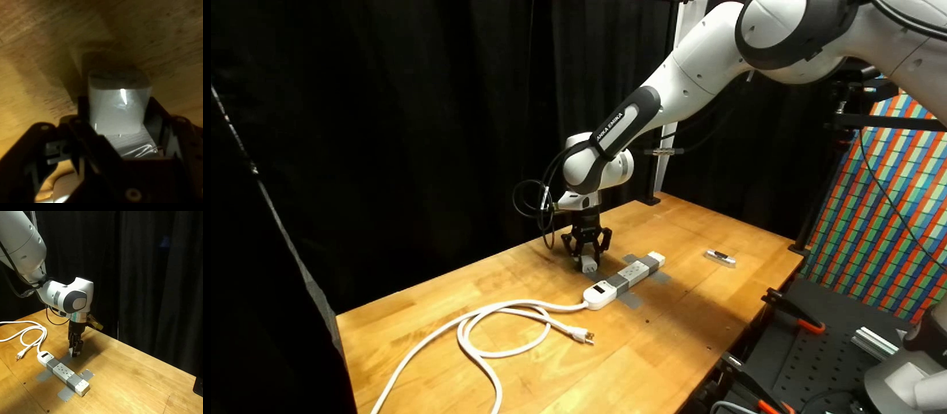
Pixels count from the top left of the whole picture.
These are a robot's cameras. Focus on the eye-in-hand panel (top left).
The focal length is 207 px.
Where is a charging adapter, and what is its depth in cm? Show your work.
Pixel: (118, 113)
Edge pixels: (119, 70), (119, 134)
Size in the image = 134 - 70 = 64 px
Actual size ≈ 4.8 cm
Depth = focal length × actual size / size in the image = 207 × 4.8 / 64 = 15.5 cm
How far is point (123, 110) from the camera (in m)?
0.142
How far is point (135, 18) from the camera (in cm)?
13.4
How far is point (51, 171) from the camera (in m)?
0.119
